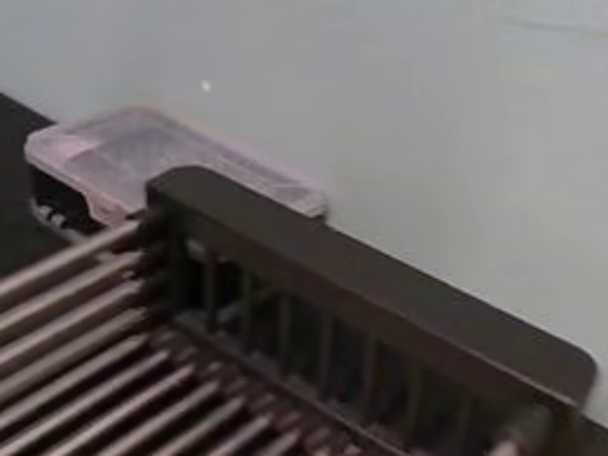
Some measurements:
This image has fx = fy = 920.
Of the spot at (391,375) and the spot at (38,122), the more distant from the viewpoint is the spot at (38,122).
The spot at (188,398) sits 0.401 metres from the camera.
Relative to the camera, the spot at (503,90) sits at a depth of 0.402 metres.
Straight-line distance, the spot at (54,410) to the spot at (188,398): 0.059 metres.
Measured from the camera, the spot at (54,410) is 0.401 metres away.
